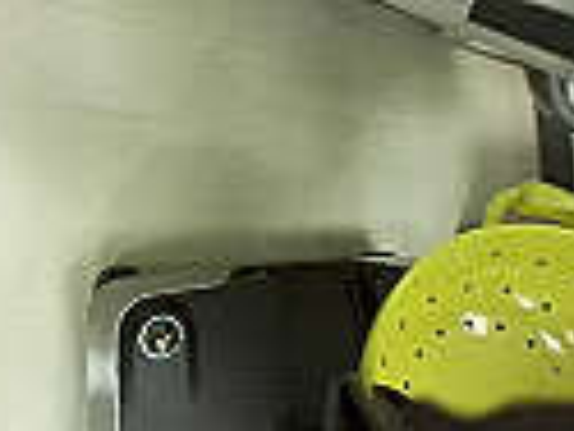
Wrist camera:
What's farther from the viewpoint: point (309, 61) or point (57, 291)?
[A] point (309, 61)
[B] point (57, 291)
A
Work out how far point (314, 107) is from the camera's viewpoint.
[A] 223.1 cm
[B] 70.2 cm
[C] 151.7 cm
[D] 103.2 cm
D
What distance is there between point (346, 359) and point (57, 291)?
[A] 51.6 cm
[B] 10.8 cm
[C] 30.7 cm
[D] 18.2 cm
A
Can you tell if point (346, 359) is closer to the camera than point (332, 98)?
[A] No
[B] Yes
B
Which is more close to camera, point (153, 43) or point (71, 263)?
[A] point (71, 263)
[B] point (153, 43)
A
